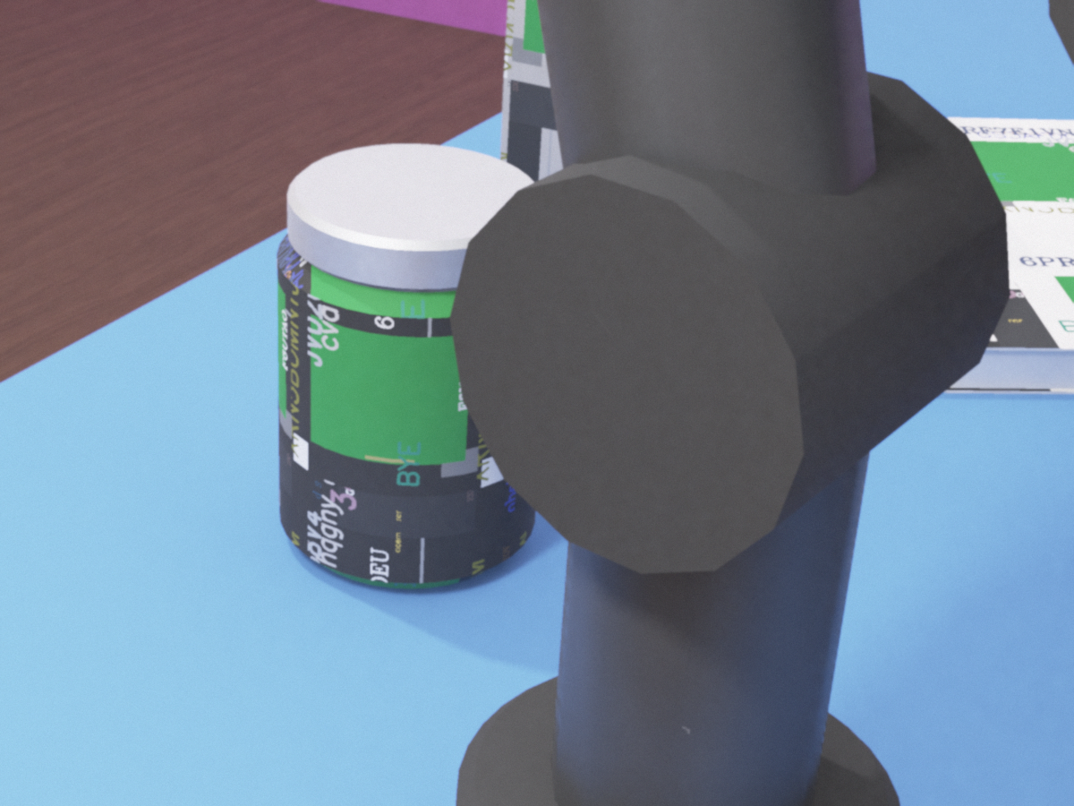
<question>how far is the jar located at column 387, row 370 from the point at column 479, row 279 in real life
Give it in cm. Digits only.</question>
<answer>16.0</answer>
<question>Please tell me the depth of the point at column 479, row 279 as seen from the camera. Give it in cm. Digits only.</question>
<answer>36.4</answer>
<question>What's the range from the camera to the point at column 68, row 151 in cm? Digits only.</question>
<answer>312.9</answer>
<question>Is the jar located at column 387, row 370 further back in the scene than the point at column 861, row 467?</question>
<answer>Yes.</answer>
